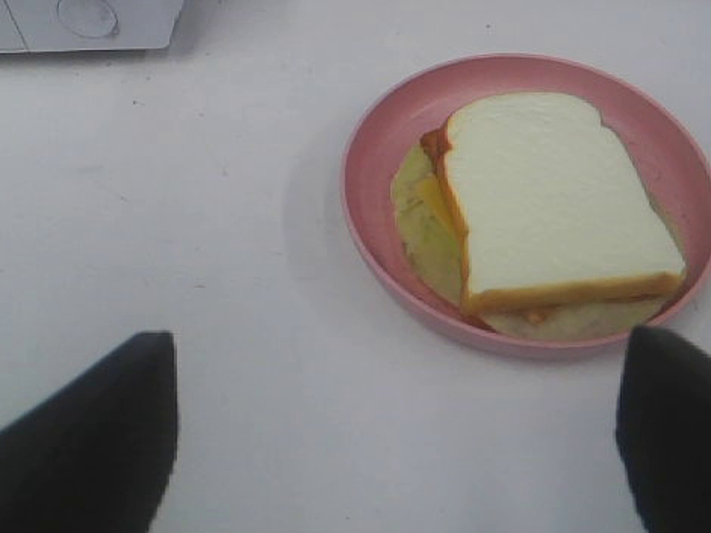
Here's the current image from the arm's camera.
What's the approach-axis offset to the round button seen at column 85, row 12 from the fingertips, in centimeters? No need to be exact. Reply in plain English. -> Along where the gripper points, the separation between its tips and the round button seen at column 85, row 12 is 39 centimeters.
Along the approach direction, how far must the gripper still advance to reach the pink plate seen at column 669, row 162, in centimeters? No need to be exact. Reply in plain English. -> The forward offset of the pink plate seen at column 669, row 162 from the gripper's fingertips along the gripper's axis is 32 centimeters.
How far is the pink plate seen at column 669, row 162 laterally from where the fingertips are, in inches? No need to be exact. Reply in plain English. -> Relative to the jaws, the side-to-side position of the pink plate seen at column 669, row 162 is 7 inches right.
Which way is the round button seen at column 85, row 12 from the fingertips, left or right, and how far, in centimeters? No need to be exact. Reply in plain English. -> Laterally, the round button seen at column 85, row 12 lies away from the gripper tips by 19 centimeters left.
